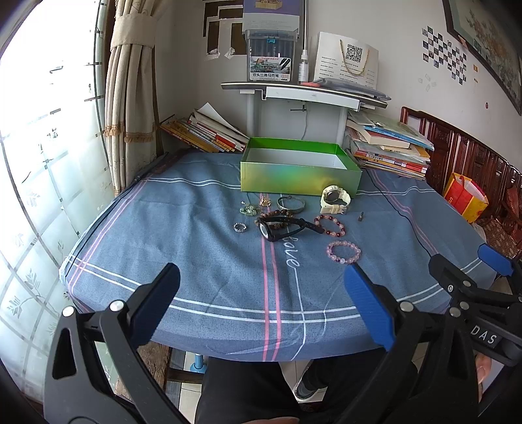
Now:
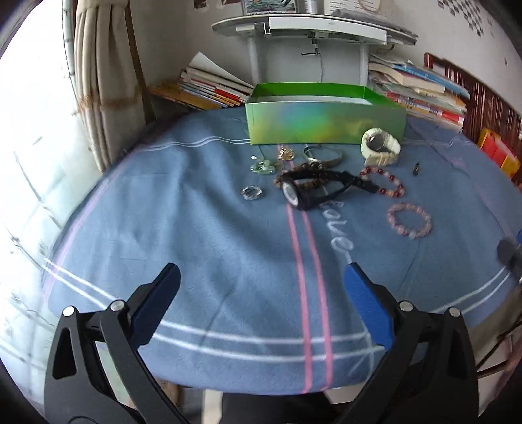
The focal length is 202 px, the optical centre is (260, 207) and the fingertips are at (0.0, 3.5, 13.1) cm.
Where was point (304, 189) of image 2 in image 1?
[273, 228]
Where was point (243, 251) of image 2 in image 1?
[233, 262]
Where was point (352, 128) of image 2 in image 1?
[317, 184]
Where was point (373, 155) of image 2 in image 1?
[327, 206]
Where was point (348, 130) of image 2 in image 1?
[314, 185]
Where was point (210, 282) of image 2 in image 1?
[212, 278]
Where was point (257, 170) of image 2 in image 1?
[244, 212]
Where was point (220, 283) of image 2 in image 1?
[218, 279]
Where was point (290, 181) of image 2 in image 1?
[264, 222]
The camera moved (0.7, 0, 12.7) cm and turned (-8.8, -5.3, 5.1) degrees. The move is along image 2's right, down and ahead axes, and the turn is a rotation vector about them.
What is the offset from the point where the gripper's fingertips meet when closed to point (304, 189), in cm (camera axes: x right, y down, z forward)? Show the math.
Match in image 1: (273, 228)
Lens distortion: small
Without the rotation = (273, 228) rotated by (8.8, 5.3, -5.1) degrees = (292, 195)
Disparity in x = 292 - 304 = -12 px
Pixels from centre = 292 - 260 = 32 px
Depth = (focal length · move right - pixels from centre · move ahead) / disparity = (202 · 0.7 - 32 · 12.7) / (-12) = (141.4 - 406.4) / (-12) = -265 / (-12) = 22.1 cm
Right of the camera = (x - centre x) · depth / focal length = (304 - 260) · 22.1 / 202 = 4.8 cm
Down from the camera = (y - centre y) · depth / focal length = (189 - 207) · 22.1 / 202 = -2.0 cm
From the fingertips = (right, down, depth) - fingertips = (4.8, -2.0, 22.1) - (0.0, 3.5, 13.1) = (4.8, -5.5, 9.0) cm
If I closed now, would that point be between the fingertips? no
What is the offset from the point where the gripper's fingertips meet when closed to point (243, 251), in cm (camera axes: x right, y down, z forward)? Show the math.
Match in image 1: (233, 262)
Lens distortion: too large to triangulate
Estimated depth ≈ 17.5 cm
Right of the camera ≈ -1.5 cm
Down from the camera ≈ 4.0 cm
From the fingertips = (right, down, depth) - fingertips = (-1.5, 4.0, 17.5) - (0.0, 3.5, 13.1) = (-1.5, 0.5, 4.4) cm
If I closed now, would that point be between the fingertips? no
